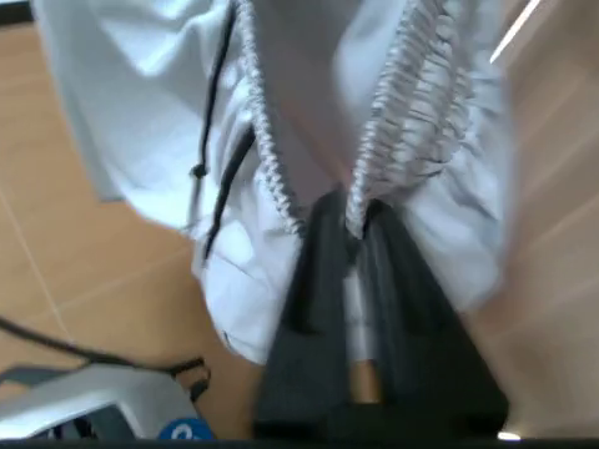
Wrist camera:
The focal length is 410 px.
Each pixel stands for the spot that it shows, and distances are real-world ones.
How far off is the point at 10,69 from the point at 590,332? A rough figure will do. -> My estimate is 1.80 metres.
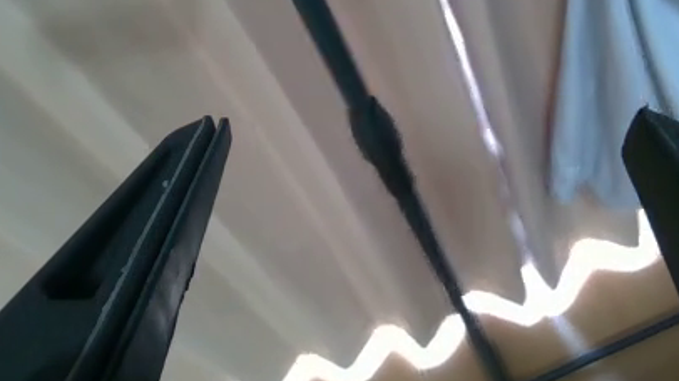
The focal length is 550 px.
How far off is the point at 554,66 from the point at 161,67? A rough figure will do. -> My estimate is 0.50 metres.
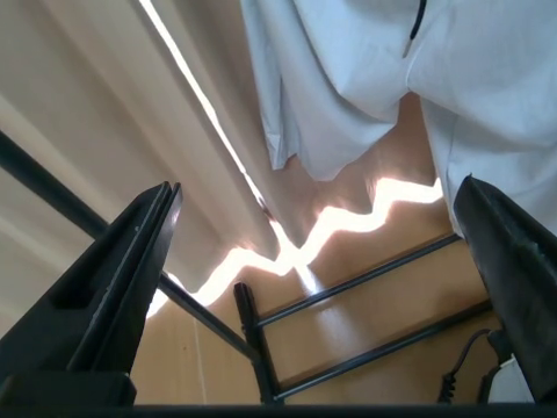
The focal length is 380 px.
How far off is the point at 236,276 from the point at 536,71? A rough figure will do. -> My estimate is 0.82 metres.
